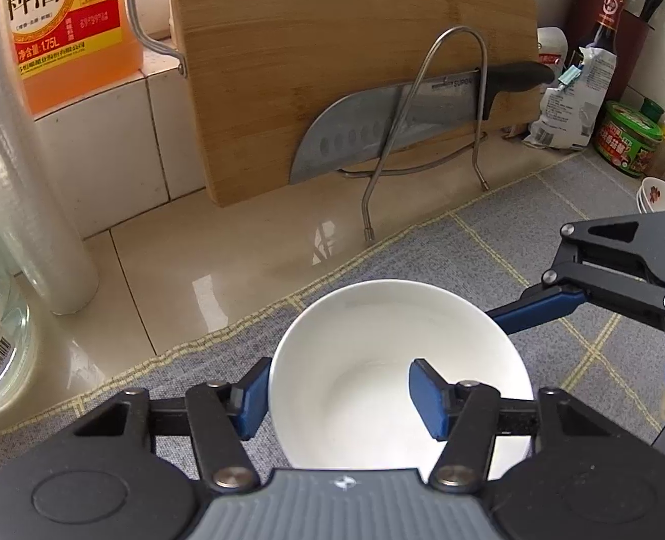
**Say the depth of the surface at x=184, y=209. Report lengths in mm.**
283 mm

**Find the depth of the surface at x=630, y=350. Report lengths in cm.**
22.6 cm

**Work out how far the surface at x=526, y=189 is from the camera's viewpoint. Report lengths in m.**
0.345 m

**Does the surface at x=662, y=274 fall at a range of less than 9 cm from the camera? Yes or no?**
No

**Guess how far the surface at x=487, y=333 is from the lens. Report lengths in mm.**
165 mm

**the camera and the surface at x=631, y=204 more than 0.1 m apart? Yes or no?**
Yes

